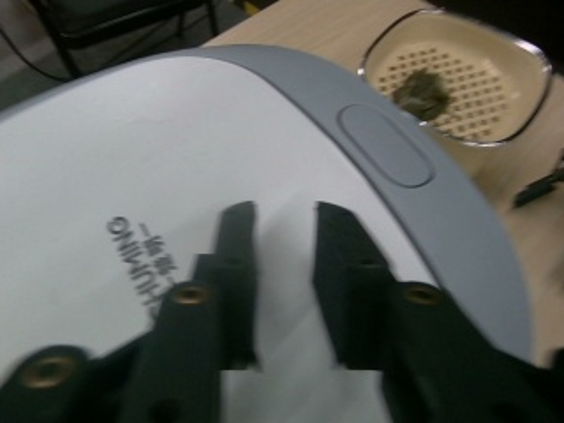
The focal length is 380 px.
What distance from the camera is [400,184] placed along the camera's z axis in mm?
123

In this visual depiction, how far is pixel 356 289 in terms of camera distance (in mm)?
73

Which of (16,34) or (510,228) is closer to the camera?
(510,228)

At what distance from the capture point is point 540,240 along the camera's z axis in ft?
1.38

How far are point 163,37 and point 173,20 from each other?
3.88 inches

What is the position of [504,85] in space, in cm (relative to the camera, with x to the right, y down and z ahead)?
(20.3, -11.5, 36.7)

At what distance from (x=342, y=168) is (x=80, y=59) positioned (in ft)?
5.03

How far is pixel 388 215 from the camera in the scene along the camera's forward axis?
0.11 m

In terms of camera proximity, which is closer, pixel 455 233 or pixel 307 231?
pixel 307 231

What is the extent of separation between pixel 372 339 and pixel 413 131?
0.305ft

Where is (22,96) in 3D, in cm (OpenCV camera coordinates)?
(-92.9, -41.3, 128.3)

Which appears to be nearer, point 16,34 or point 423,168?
point 423,168

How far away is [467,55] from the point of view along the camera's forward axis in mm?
385

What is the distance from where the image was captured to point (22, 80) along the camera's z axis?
1.32 m

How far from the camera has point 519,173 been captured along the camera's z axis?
0.46 metres

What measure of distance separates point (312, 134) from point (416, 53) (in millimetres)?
315

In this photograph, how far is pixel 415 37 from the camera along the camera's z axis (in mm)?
389

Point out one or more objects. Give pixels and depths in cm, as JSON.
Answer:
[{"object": "grey button", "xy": [386, 147], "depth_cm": 13.4}]
